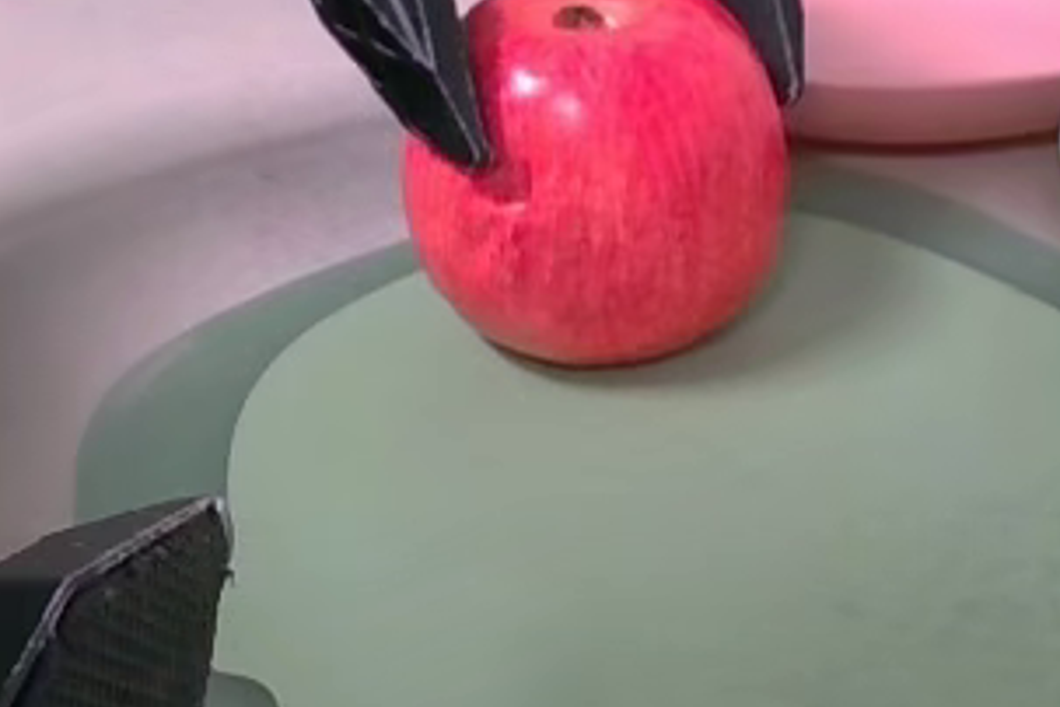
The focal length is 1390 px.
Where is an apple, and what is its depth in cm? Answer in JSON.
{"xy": [617, 236], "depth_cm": 24.7}
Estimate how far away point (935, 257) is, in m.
0.299
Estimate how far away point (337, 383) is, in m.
0.288
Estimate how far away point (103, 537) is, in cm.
8.6
